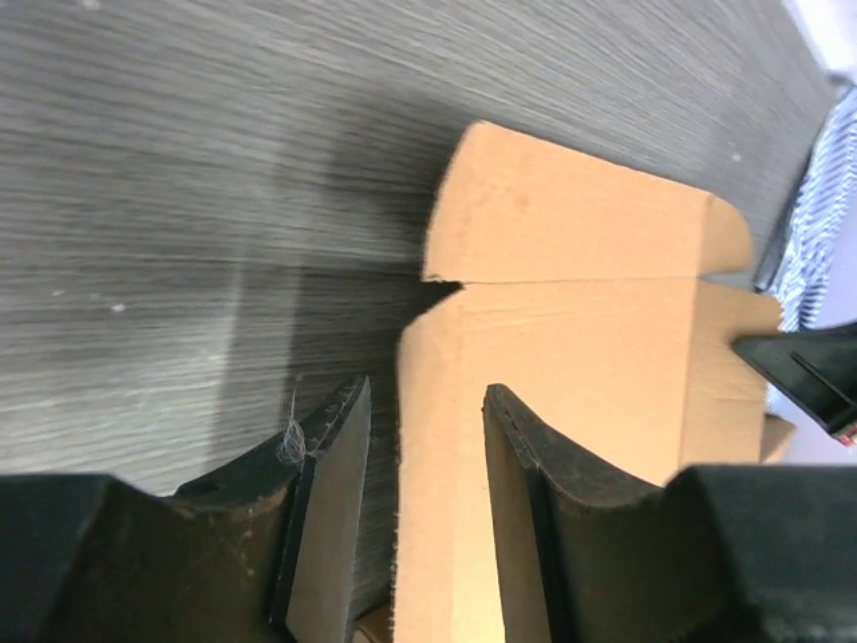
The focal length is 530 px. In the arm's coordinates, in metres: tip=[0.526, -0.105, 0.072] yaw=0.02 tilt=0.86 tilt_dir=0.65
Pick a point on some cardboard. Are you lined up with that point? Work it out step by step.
Cardboard: at (584, 308)
Going straight down, the gripper lands at: (315, 324)
Gap right in the picture ≈ 0.149 m
Gap up in the picture ≈ -0.029 m (measured parallel to the ground, though from here the point appears above the landing spot)
Picture right, in the arm's axes = (cos(yaw), sin(yaw)) = (cos(0.02), sin(0.02)) = (1.000, 0.020)
Picture up, in the arm's axes = (-sin(yaw), cos(yaw)) = (-0.020, 1.000)
Move = gap right × picture right + gap up × picture up = 0.149 × (1.000, 0.020) + (-0.029) × (-0.020, 1.000) = (0.150, -0.026) m
Goal = tip + move = (0.526, -0.105) + (0.150, -0.026) = (0.676, -0.131) m
Distance to move = √(0.150² + (-0.026)²) = 0.152 m
Lined up (within 0.02 m)? 0.152 ≥ 0.02, so no
